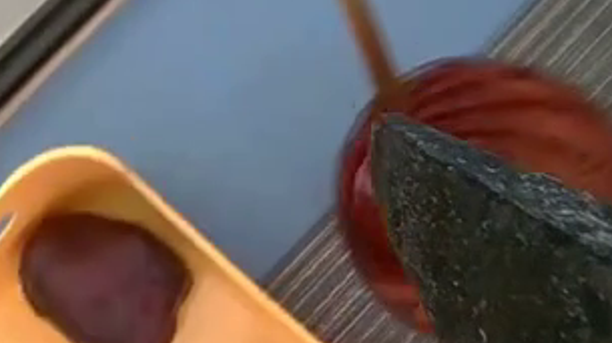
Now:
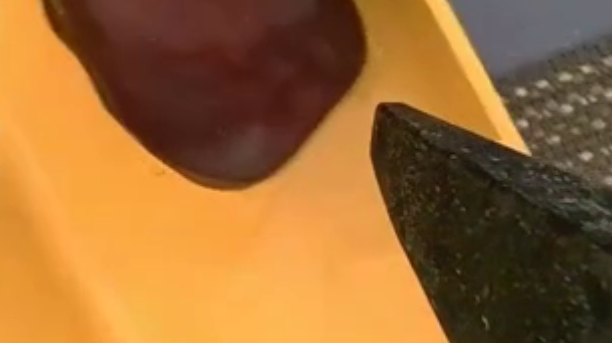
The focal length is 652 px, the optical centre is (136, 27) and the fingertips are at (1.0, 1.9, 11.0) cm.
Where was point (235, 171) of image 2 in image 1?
out of view
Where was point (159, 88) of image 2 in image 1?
[90, 321]
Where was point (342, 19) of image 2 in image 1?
[160, 253]
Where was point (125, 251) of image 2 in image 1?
out of view
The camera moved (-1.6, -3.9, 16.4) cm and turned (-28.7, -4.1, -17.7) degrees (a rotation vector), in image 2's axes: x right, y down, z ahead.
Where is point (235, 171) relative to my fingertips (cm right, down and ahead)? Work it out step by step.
Same point in image 1: out of view, so can't triangulate
Depth ≈ 13.8 cm
Right of the camera = (x - centre x) × depth / focal length = (235 - 136) × 13.8 / 652 = 2.1 cm
Down from the camera = (y - centre y) × depth / focal length = (171 - 27) × 13.8 / 652 = 3.0 cm
From the fingertips = (right, down, depth) - fingertips = (2.1, 3.0, 13.8) - (1.0, 1.9, 11.0) = (1.1, 1.1, 2.8) cm
Would the fingertips close on that exact spot? no
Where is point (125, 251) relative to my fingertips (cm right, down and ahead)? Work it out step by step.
Same point in image 1: out of view, so can't triangulate
Depth ≈ 19.6 cm
Right of the camera = (x - centre x) × depth / focal length = (125 - 136) × 19.6 / 652 = -0.3 cm
Down from the camera = (y - centre y) × depth / focal length = (251 - 27) × 19.6 / 652 = 6.7 cm
From the fingertips = (right, down, depth) - fingertips = (-0.3, 6.7, 19.6) - (1.0, 1.9, 11.0) = (-1.3, 4.8, 8.6) cm
Would the fingertips close on that exact spot? no
